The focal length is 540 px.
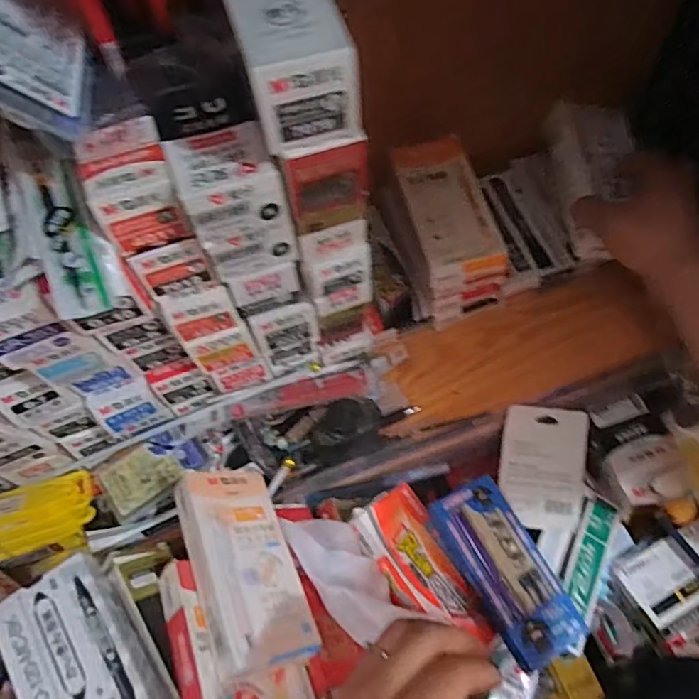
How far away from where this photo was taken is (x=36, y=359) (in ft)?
1.18

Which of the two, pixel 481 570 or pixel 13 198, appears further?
pixel 481 570

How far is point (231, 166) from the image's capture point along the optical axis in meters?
0.31

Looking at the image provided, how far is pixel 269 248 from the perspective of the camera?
1.165 feet

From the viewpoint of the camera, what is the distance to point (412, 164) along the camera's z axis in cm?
52.8

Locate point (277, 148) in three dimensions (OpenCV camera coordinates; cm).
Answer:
(-3.6, -10.3, 29.6)

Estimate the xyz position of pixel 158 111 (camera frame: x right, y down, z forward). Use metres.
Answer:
(-0.108, -0.134, 0.331)

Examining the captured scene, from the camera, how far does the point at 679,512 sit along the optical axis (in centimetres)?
57.0

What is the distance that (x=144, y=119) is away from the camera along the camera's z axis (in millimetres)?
327

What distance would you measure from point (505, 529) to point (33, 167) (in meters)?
0.43

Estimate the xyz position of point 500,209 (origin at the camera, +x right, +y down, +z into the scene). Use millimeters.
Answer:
(163, -147, 576)

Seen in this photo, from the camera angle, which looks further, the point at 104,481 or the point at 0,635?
the point at 104,481

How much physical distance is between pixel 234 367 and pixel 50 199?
0.566 ft

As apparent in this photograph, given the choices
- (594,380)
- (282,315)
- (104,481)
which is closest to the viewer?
(282,315)

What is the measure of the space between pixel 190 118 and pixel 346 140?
95 mm

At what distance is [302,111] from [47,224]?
0.513 feet

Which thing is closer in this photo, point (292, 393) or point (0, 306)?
point (0, 306)

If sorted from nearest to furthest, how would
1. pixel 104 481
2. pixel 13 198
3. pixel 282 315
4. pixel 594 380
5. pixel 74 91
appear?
pixel 74 91 → pixel 13 198 → pixel 282 315 → pixel 104 481 → pixel 594 380

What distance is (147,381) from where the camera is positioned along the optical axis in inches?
17.35

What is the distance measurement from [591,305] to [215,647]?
46.1cm

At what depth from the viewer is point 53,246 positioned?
0.31 m

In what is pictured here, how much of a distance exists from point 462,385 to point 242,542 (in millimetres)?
259

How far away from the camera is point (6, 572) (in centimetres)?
43.6
